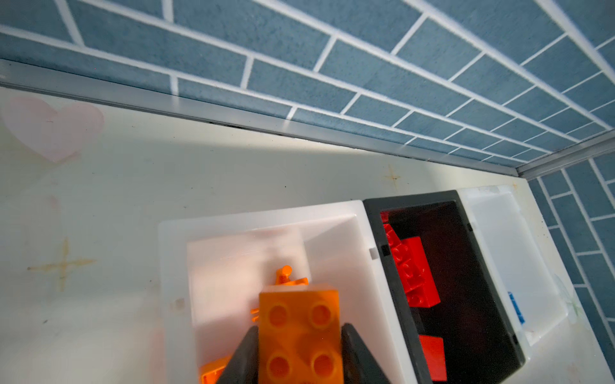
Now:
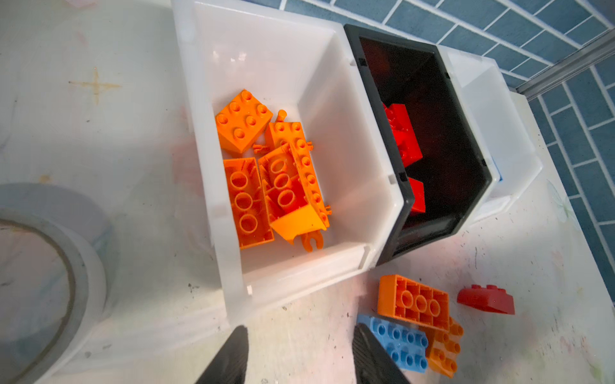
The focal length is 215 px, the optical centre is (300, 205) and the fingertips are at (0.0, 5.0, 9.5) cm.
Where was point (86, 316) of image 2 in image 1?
out of view
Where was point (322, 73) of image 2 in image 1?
[335, 239]
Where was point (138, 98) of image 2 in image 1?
[115, 272]
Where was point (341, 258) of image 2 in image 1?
out of view
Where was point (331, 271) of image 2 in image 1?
out of view
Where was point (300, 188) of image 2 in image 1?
out of view
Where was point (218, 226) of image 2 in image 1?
out of view
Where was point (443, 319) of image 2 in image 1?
out of view
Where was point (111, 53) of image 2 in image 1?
[88, 216]
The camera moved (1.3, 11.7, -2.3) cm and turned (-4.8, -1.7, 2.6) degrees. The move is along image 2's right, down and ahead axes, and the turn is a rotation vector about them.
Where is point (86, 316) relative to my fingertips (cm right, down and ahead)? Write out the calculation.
Match in image 1: out of view, so can't triangulate
Estimated depth ≈ 11.4 cm
Right of the camera ≈ -11.4 cm
Down from the camera ≈ 5.5 cm
From the fingertips = (right, down, depth) - fingertips = (-11.4, 5.5, 11.4) - (0.0, 5.0, 9.5) = (-11.4, 0.5, 1.9) cm
Would closing now pinch that exact spot? no
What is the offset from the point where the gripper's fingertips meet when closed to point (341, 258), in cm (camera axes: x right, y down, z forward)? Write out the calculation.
Match in image 1: out of view, so can't triangulate
Estimated depth ≈ 15.9 cm
Right of the camera ≈ 3.0 cm
Down from the camera ≈ 3.7 cm
From the fingertips = (right, down, depth) - fingertips = (3.0, 3.7, 15.9) - (0.0, 5.0, 9.5) = (3.0, -1.3, 6.4) cm
Would closing now pinch that exact spot? no
